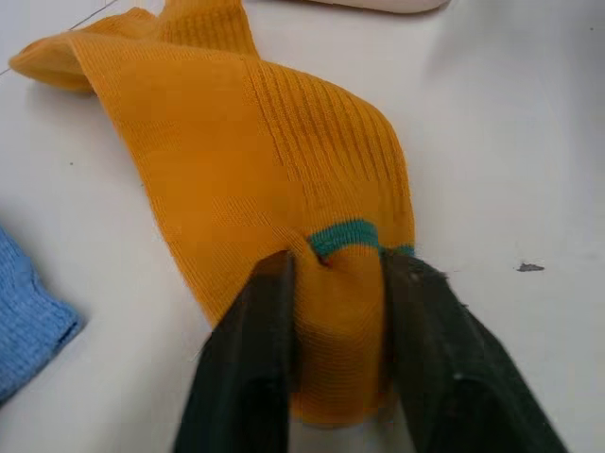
What distance separates the surface at <78, 178> from the camera? Measure in cm. Round it. 13 centimetres
How much is the distance from the surface at <95, 374> to the surface at <307, 100>? Measure in cm. Round it. 10 centimetres
Find the depth of the surface at <267, 276>. Measure in cm. Round it. 8 centimetres
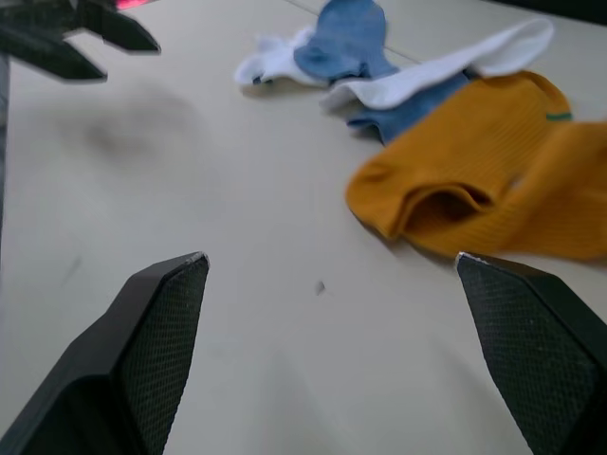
What distance separates the surface at <247, 101> from the camera? Measure in cm. Round it. 34 centimetres
How much is the distance from the surface at <496, 340> to the surface at <26, 59>? Measure in cm. Round it. 31 centimetres
Find the depth of the surface at <579, 145>. Measure in cm. Round it. 17 centimetres
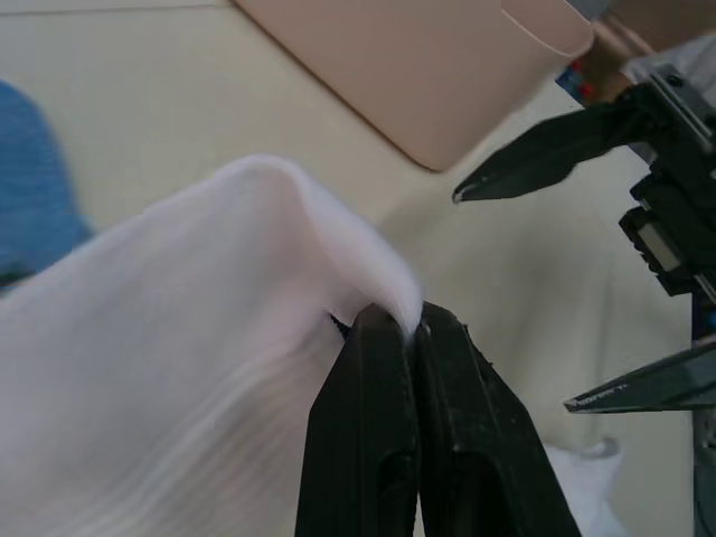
What distance separates the surface at <254, 476> from the camera? Measure in cm. Round it. 11 centimetres
How much is the distance from the surface at <510, 21> to the surface at <523, 142>? Measure in cm. Round it. 10 centimetres
Find the depth of the surface at <157, 489>. Measure in cm. Round it. 10 centimetres
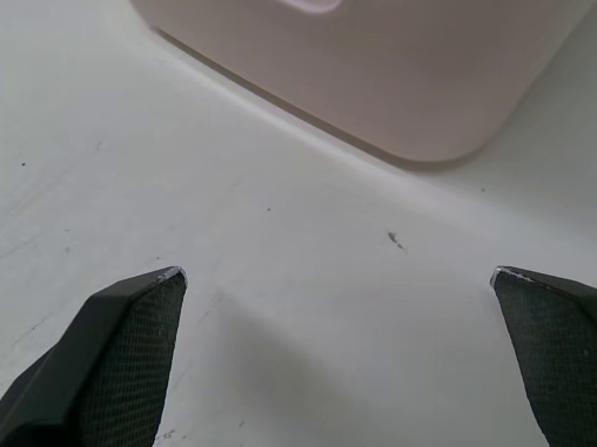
What distance separates the surface at <160, 334> from the camera? Measure in cm. Round it. 9 centimetres
How much is the distance from the surface at <64, 83> to the surface at <217, 254>? Measure in cm. Round it. 9 centimetres
Find the depth of the surface at <335, 95>. Measure in cm. Round it. 13 centimetres
